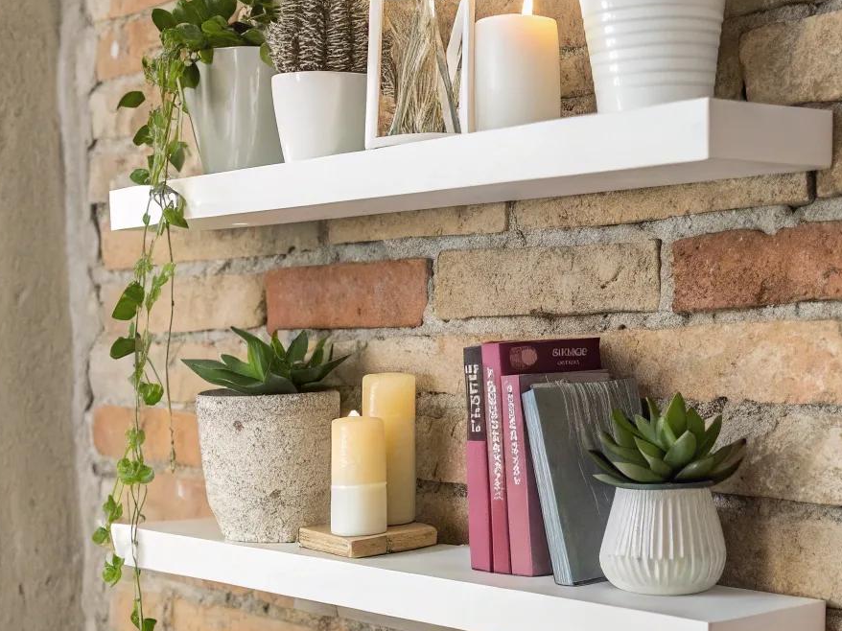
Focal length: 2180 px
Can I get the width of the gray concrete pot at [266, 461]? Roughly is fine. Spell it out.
Thirteen centimetres.
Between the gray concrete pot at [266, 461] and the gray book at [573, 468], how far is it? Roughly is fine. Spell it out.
Thirty-four centimetres.
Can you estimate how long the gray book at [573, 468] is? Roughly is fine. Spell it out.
Fifteen centimetres.
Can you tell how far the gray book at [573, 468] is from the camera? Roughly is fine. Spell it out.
One hundred sixty-one centimetres.
